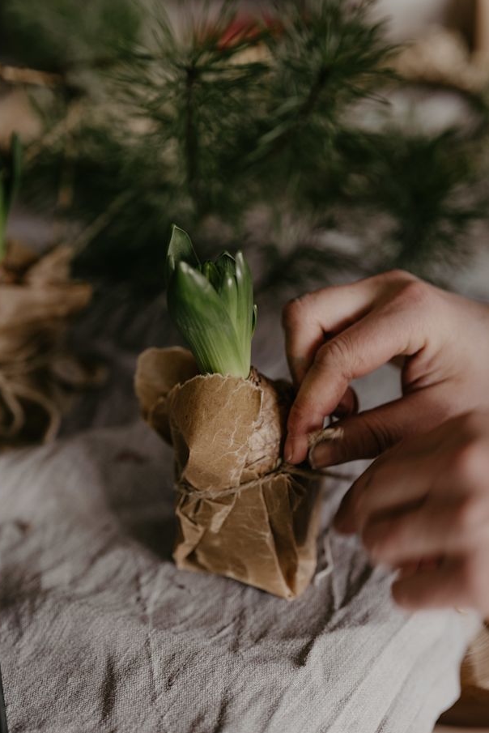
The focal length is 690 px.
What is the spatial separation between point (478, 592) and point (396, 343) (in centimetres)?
13

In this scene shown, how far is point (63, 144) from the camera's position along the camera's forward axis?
0.63 meters

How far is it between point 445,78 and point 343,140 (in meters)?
0.31

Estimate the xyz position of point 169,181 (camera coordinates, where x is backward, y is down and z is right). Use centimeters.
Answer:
(-56, -15, -6)

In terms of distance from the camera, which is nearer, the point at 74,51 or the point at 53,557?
the point at 53,557

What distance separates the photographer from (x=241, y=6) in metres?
1.10

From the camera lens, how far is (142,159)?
553 millimetres

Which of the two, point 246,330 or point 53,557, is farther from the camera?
point 53,557

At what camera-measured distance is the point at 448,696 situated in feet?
1.26

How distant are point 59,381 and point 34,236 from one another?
0.27m

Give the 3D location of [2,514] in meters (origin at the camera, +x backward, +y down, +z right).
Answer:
(-0.43, 0.09, -0.15)

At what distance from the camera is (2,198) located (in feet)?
1.46

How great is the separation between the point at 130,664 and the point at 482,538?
0.18 meters

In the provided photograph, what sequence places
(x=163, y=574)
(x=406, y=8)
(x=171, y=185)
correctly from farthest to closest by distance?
(x=406, y=8)
(x=171, y=185)
(x=163, y=574)

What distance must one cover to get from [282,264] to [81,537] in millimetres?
299

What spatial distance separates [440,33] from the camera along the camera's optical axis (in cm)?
93

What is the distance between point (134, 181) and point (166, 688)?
1.30 ft

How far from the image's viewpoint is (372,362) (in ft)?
1.14

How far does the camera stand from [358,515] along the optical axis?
0.32m

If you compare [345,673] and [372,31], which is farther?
[372,31]

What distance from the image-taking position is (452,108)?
0.76 meters

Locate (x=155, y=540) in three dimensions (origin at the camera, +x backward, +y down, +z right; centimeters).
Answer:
(-41, 10, -5)

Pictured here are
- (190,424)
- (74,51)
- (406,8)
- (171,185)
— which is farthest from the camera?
(406,8)
